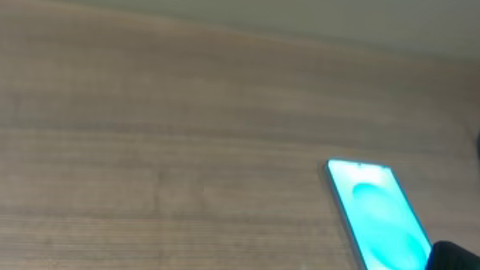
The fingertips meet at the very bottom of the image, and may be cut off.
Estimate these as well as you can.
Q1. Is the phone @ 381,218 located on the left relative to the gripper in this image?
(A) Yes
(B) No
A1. B

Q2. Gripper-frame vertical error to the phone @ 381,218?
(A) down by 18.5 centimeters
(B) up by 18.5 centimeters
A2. A

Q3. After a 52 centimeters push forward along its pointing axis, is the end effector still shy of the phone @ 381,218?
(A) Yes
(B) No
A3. B

